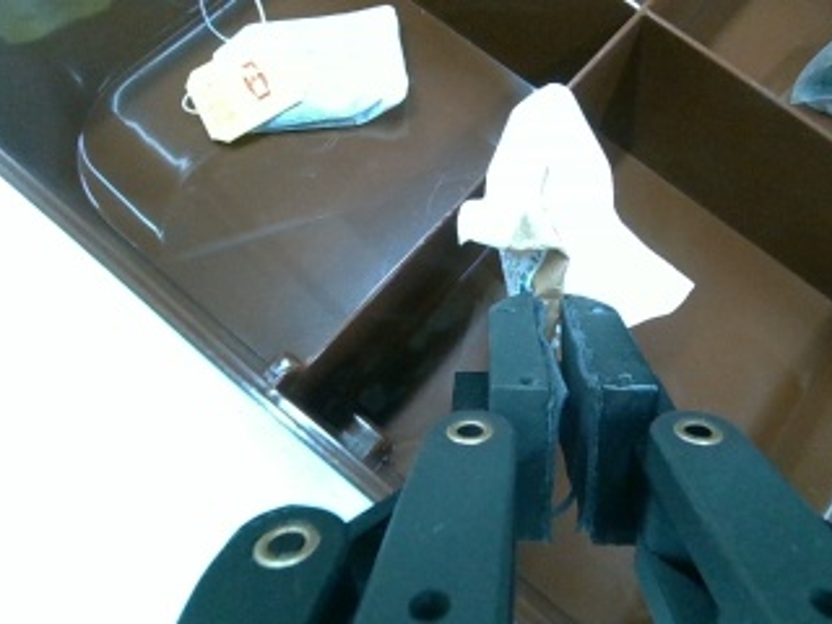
Width of the yellow tag located at 240,87 greater than 1.7 cm? (Y/N)
Y
I want to know how far the yellow tag located at 240,87 is from the camera. I need it in centimeters. No need to be exact. Just the number.
17
Estimate the camera's range to the white paper sachet located at 542,211. I need it in centimeters. No need to be exact. Just the number.
10
